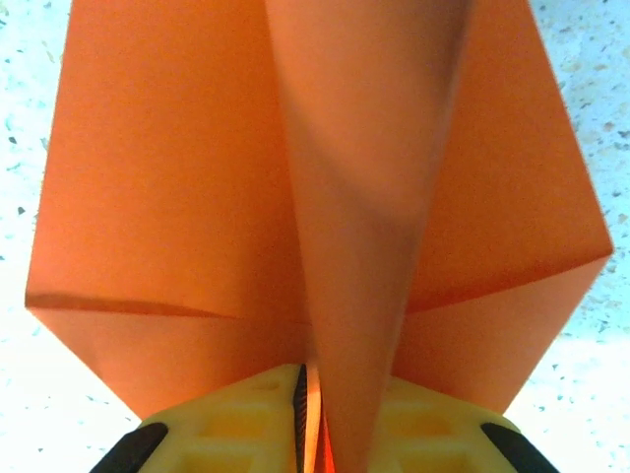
Is the paper plane at pixel (178,177) inside 2 cm of the manipulator's finger tips? (yes/no) no
